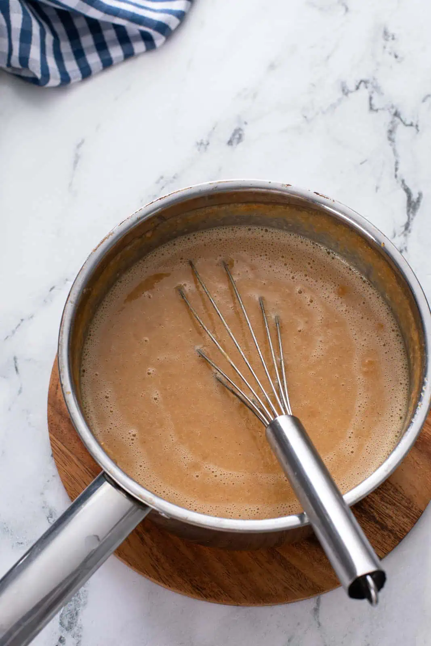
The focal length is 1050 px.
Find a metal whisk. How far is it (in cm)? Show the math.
Position in the image: (297, 451)
Endpoints: (190, 260), (374, 604)
Size in the image = sqrt((374 - 190)^2 + (604 - 260)^2) = 390 px
True size: about 19.5 cm
Distance = focal length * true size / size in the image = 1050 * 19.5 / 390 = 52.5 cm
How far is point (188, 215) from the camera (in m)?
0.636
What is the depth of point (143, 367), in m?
0.625
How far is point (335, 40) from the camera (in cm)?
73.9
